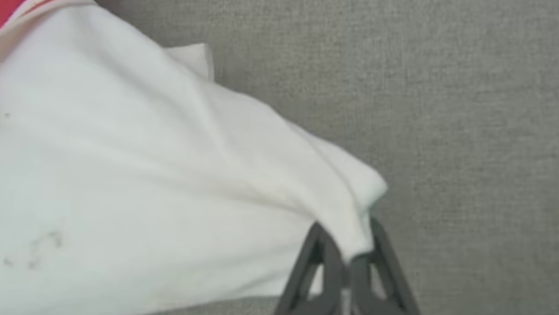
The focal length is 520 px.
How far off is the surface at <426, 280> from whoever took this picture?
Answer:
approx. 17.8 cm
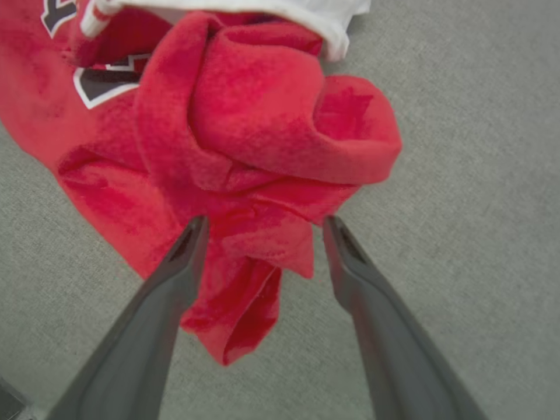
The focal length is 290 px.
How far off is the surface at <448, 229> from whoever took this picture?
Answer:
approx. 17.3 cm
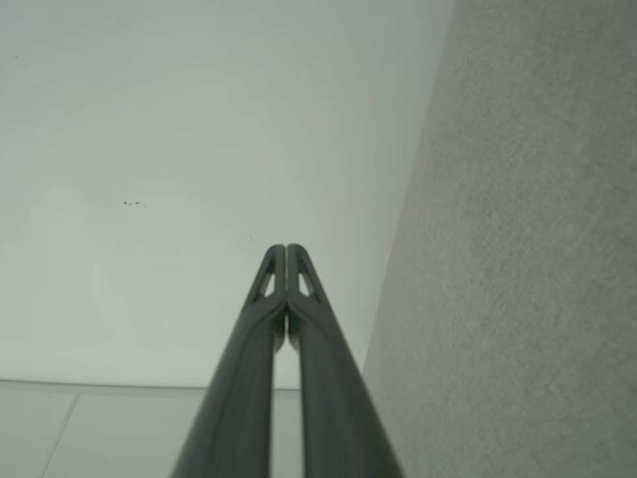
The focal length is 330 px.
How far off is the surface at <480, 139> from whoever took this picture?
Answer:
approx. 25.2 cm
